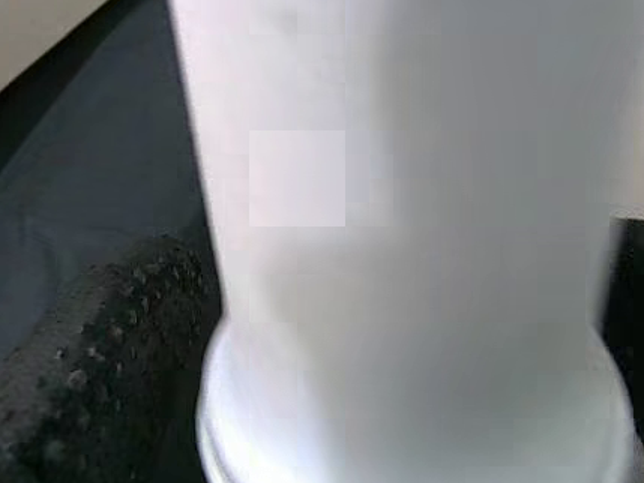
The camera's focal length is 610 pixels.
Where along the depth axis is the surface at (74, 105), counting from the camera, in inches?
9 in.
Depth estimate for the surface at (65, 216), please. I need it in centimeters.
20 cm.
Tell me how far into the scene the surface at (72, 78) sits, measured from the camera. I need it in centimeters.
24 cm.
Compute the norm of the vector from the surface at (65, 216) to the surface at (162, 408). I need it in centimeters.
14 cm.
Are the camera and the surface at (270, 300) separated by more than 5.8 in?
No.
